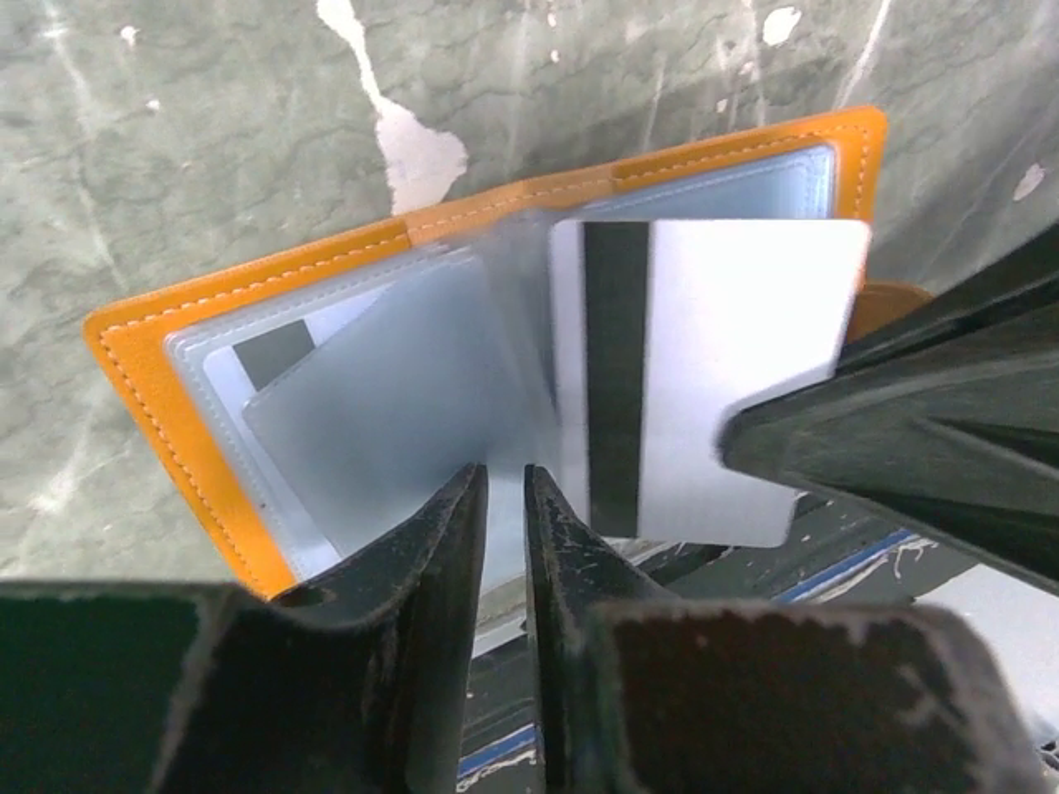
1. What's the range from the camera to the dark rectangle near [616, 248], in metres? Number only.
0.117
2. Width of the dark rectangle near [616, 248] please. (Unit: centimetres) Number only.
1.1
